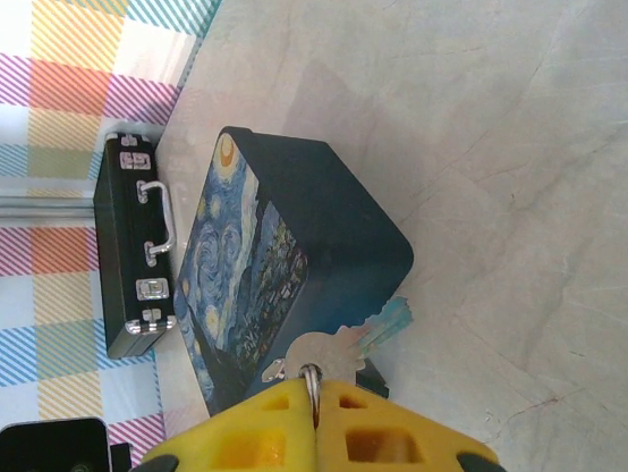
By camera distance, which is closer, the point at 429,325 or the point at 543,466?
the point at 543,466

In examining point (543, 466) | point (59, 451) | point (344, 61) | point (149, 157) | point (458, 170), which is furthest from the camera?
point (149, 157)

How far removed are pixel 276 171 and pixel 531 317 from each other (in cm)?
14.7

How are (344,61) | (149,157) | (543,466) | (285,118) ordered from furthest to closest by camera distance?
1. (149,157)
2. (285,118)
3. (344,61)
4. (543,466)

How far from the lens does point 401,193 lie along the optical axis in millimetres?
256

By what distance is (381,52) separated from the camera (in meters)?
0.267

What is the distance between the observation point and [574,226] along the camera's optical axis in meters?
0.179

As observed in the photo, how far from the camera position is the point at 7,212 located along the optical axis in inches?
28.89

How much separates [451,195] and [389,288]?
6.3 centimetres

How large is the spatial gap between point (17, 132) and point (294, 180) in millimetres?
545

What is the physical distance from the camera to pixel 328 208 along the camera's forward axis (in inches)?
9.52

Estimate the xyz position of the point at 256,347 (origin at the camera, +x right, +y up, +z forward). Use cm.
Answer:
(-3.2, -6.2, 24.7)

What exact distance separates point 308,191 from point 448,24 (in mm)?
111

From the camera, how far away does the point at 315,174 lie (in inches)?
10.56

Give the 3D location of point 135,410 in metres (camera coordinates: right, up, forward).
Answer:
(-0.298, -0.290, 0.732)

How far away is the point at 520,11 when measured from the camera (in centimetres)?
19.6

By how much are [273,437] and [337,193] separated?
0.655 feet

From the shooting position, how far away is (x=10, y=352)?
0.676m

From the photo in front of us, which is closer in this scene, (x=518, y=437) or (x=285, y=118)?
(x=518, y=437)

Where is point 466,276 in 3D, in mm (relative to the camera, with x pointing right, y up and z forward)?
(76, -20, 222)

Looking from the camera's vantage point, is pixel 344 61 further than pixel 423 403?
Yes

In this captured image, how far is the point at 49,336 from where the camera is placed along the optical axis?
28.01 inches
